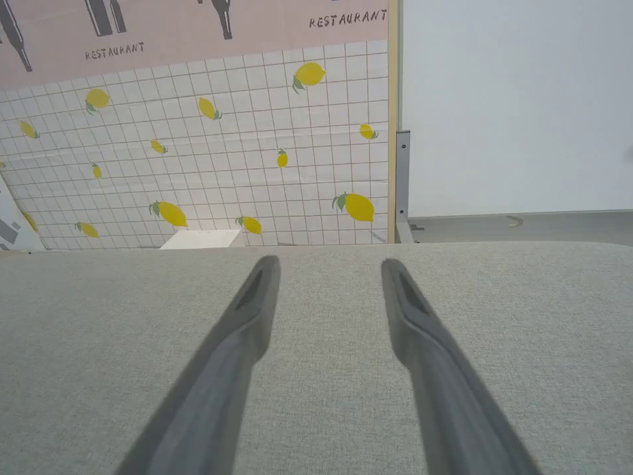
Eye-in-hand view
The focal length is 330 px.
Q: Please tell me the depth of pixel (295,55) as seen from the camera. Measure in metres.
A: 0.789
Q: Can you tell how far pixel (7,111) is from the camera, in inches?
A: 37.2
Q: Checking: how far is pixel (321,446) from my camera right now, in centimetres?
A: 21.2
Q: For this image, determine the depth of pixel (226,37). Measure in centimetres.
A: 78.6
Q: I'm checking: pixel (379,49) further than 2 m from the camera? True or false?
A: False
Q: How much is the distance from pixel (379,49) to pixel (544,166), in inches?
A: 26.1
